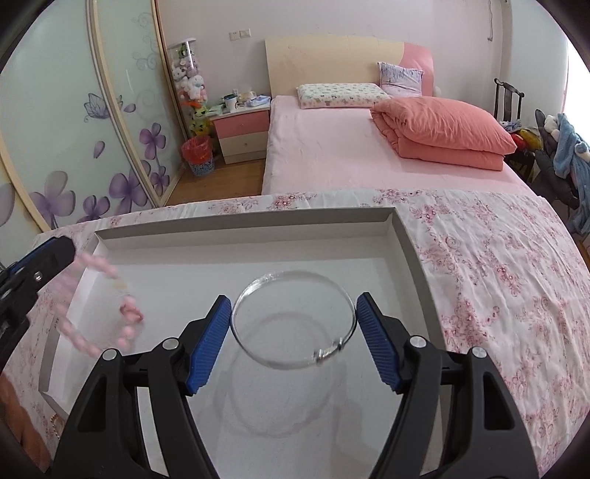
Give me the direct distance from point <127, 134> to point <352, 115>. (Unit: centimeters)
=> 142.0 cm
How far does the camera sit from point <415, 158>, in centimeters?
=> 86.7 cm
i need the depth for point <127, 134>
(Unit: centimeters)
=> 102.8 cm
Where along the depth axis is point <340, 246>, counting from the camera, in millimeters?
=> 189 mm
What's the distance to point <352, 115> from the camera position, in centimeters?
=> 121.6 cm
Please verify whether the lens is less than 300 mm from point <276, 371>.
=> Yes
